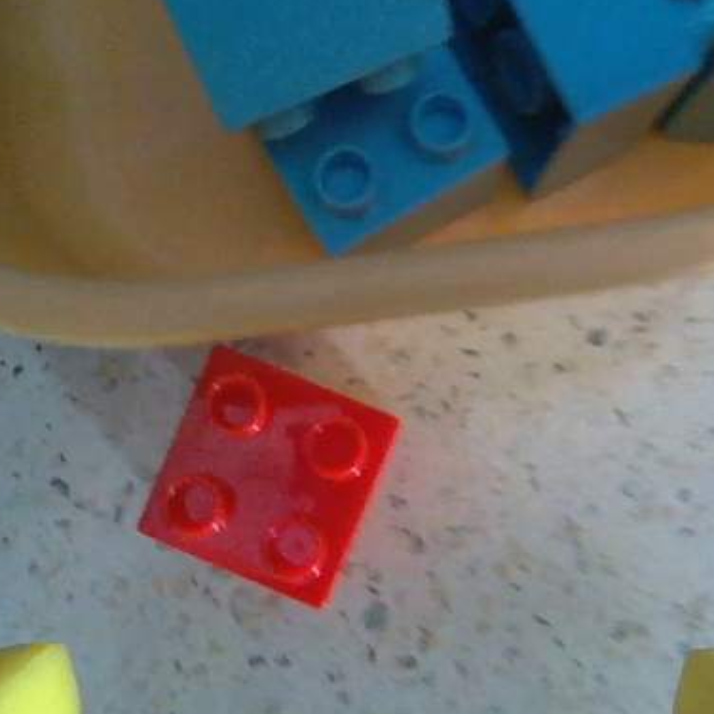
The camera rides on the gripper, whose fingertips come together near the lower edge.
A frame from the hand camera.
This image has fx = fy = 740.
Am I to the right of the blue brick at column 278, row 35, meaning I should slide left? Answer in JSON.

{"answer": true}

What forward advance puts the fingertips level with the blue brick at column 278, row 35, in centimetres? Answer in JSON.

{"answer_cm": 3.3}

